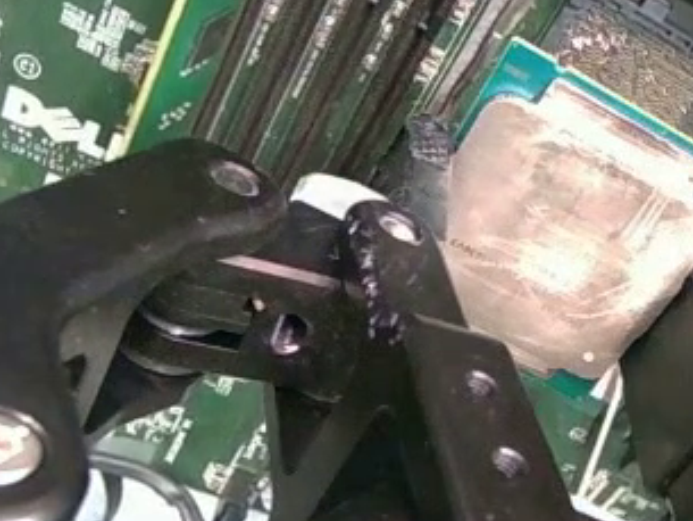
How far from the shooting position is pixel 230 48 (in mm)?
177

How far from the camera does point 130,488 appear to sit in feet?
0.904

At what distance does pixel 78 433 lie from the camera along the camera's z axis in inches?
2.74

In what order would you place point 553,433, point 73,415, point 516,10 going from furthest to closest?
point 553,433 > point 516,10 > point 73,415

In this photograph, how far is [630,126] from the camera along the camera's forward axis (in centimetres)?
13.2

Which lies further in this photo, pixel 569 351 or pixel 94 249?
pixel 569 351

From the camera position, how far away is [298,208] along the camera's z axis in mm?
118

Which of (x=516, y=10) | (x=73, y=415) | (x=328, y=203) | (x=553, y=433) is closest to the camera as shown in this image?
(x=73, y=415)

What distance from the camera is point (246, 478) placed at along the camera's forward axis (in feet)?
0.828

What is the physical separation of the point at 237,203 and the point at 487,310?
0.056m

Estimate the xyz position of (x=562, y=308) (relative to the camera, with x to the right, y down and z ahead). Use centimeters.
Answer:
(3.5, 0.8, 14.3)

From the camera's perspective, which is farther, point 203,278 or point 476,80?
point 476,80

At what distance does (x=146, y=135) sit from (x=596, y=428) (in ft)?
0.438

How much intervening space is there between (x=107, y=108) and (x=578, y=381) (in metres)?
0.109

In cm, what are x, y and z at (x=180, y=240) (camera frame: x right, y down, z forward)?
(-1.6, -0.2, 9.5)

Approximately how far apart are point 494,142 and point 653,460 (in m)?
0.053

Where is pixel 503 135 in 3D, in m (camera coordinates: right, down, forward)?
(0.023, -0.018, 0.131)

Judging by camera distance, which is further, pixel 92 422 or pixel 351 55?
pixel 351 55

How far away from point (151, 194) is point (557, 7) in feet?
0.326

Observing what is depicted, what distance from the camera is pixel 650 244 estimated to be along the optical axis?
0.137 m

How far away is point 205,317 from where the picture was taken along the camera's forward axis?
10.6 centimetres

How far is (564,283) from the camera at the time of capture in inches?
5.55
